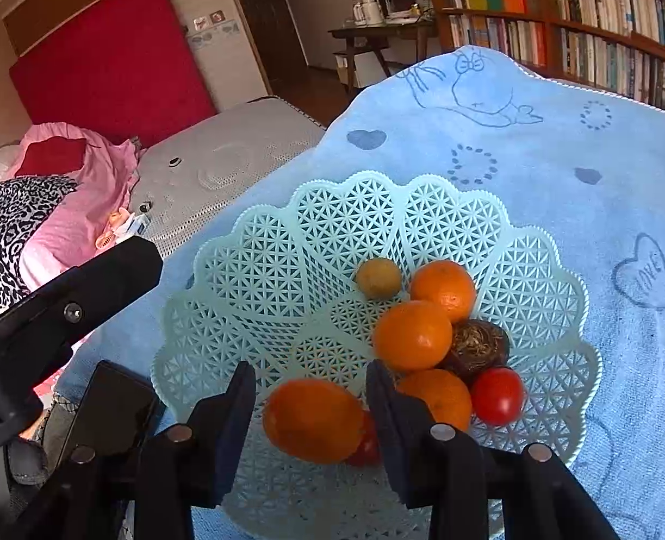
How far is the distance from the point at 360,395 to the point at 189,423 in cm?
10.9

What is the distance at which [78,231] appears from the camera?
3.339 feet

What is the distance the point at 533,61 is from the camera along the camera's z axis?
1.128 metres

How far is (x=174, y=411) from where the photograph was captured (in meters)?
0.125

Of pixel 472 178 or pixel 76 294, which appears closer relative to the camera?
pixel 76 294

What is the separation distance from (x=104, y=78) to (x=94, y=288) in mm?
3246

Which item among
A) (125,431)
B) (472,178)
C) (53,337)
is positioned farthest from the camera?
(472,178)

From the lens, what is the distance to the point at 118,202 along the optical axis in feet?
4.534

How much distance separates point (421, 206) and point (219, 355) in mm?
156

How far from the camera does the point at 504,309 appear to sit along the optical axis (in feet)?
0.577

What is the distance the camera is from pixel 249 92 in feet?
10.205

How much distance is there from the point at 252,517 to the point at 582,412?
13.3 cm

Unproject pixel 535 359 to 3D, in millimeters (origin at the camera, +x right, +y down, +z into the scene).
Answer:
(105, 44, 144)

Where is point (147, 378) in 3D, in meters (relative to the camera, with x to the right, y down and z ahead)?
(-0.123, 0.072, 0.190)

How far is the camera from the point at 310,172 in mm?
270

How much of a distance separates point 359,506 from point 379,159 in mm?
249

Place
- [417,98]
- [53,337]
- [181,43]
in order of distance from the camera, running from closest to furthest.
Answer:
[53,337], [417,98], [181,43]

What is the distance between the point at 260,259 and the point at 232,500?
14.6 centimetres

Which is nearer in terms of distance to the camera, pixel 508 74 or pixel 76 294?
pixel 76 294

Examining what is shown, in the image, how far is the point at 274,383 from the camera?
0.179 metres

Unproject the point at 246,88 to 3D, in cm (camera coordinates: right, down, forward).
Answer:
(-87.5, -191.8, 306.8)

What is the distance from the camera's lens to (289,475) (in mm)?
128

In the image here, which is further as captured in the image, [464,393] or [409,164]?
[409,164]
